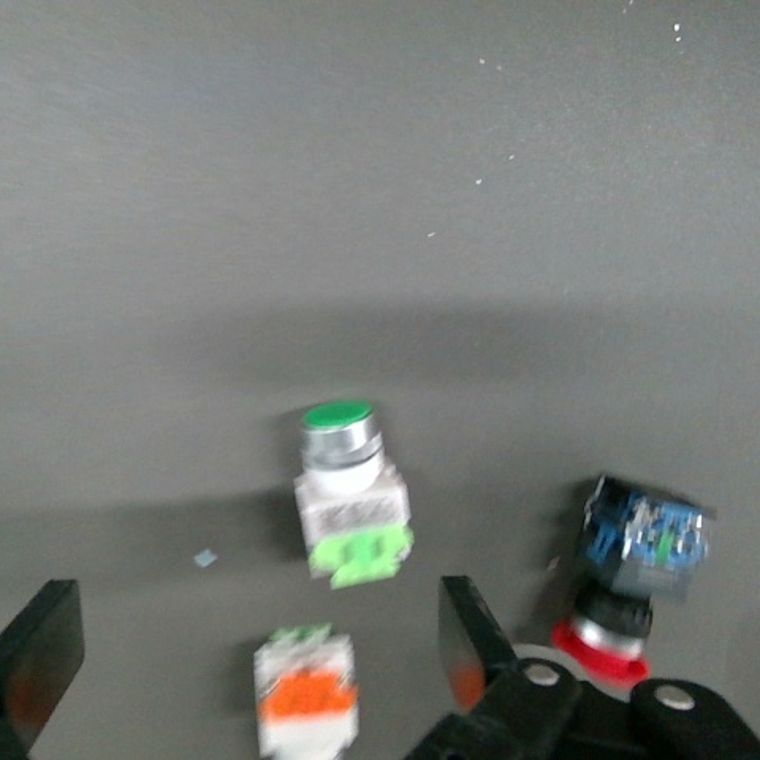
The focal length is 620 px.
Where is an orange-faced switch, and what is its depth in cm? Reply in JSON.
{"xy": [307, 708], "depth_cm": 23.8}
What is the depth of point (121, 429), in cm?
23.4
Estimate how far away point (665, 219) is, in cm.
23.2
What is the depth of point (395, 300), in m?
0.231
